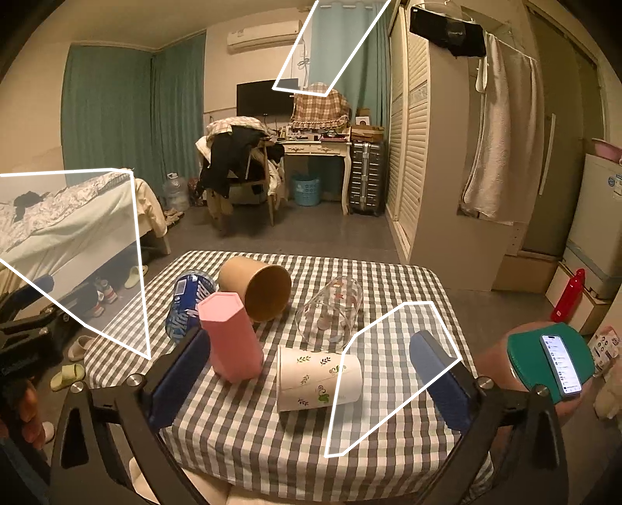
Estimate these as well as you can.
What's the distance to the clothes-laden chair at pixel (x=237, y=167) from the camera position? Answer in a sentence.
The clothes-laden chair at pixel (x=237, y=167) is at a depth of 1.49 m.
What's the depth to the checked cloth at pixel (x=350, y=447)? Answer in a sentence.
The distance from the camera to the checked cloth at pixel (x=350, y=447) comes out to 0.18 m.
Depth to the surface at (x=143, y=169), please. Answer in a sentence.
The distance between the lens and the surface at (x=143, y=169) is 2.73 m.
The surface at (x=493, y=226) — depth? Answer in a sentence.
In camera coordinates, the surface at (x=493, y=226) has a depth of 1.01 m.
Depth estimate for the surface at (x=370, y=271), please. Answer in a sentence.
Looking through the camera, the surface at (x=370, y=271) is about 0.46 m away.
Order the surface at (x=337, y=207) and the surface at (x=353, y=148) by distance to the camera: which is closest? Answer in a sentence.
For the surface at (x=337, y=207) versus the surface at (x=353, y=148), closer to the camera is the surface at (x=353, y=148).
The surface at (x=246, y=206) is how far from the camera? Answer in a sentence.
The distance from the camera to the surface at (x=246, y=206) is 2.52 m.
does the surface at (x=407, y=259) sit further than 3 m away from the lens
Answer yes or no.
No.
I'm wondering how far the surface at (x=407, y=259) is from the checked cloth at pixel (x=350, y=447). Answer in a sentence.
The direct distance between the checked cloth at pixel (x=350, y=447) and the surface at (x=407, y=259) works out to 1.22 m.
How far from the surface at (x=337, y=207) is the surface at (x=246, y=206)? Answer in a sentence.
Measured in 3D, the distance from the surface at (x=246, y=206) to the surface at (x=337, y=207) is 0.98 m.
